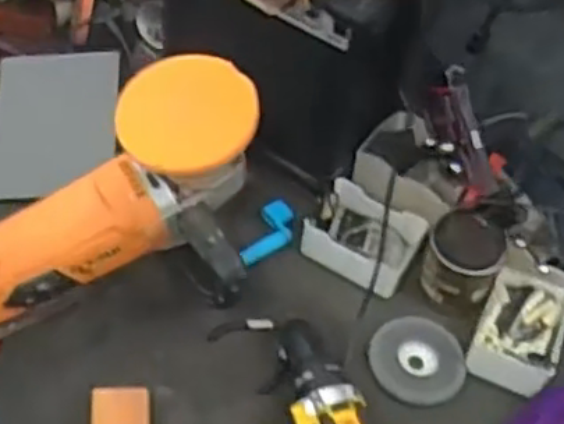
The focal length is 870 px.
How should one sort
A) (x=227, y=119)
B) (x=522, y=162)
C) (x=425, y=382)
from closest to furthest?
(x=227, y=119) < (x=425, y=382) < (x=522, y=162)

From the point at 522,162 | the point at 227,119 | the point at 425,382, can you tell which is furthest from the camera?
the point at 522,162

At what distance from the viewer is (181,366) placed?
832 millimetres

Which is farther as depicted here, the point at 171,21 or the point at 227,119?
the point at 171,21

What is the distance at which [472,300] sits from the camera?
2.868 ft

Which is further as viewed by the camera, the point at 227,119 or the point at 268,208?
the point at 268,208

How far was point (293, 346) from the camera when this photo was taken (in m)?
0.82

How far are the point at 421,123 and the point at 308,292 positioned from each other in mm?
220

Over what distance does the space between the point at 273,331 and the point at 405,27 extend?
13.68 inches

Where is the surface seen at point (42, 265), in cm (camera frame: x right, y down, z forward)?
(-21.2, 4.7, 76.3)

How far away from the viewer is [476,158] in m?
0.85

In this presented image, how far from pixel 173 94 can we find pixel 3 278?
0.22m

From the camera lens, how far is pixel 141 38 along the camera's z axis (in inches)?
40.18

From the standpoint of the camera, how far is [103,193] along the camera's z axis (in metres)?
0.79

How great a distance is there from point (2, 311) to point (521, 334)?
1.588 ft

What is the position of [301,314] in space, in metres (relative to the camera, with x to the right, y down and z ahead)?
(0.019, 0.103, 0.885)

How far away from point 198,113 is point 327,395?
27.1cm

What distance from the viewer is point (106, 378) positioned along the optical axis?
0.81 meters

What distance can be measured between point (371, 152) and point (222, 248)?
0.25m

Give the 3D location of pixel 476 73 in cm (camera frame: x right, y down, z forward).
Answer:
(20.7, -14.8, 93.9)

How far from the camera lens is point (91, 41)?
100.6 centimetres

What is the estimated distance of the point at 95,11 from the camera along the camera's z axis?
1.01 meters

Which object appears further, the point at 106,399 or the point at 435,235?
the point at 435,235
